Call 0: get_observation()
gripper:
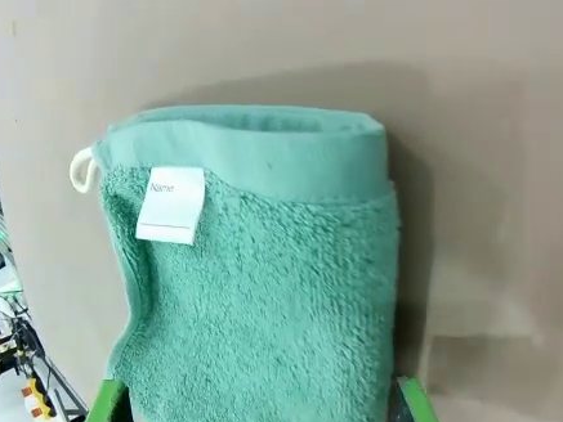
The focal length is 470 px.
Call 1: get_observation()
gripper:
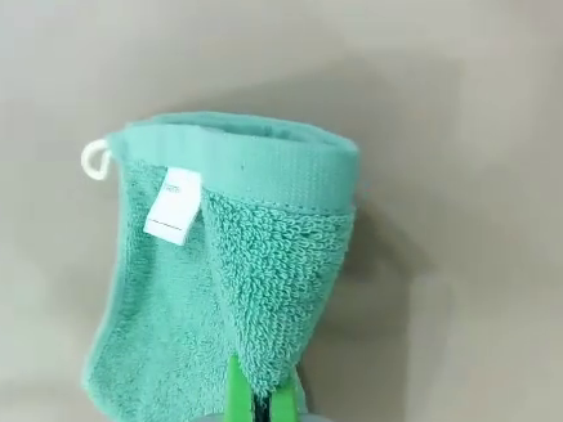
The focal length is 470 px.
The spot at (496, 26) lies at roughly eighteen centimetres from the camera.
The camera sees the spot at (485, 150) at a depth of nineteen centimetres.
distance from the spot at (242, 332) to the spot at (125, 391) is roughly thirteen centimetres
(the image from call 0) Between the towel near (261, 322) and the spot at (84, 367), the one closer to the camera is the towel near (261, 322).
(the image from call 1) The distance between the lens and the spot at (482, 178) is nineteen centimetres.
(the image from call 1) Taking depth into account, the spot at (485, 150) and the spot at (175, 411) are eighteen centimetres apart.
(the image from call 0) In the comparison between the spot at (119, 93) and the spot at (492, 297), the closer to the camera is the spot at (492, 297).
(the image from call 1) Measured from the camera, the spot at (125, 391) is twenty-two centimetres away.
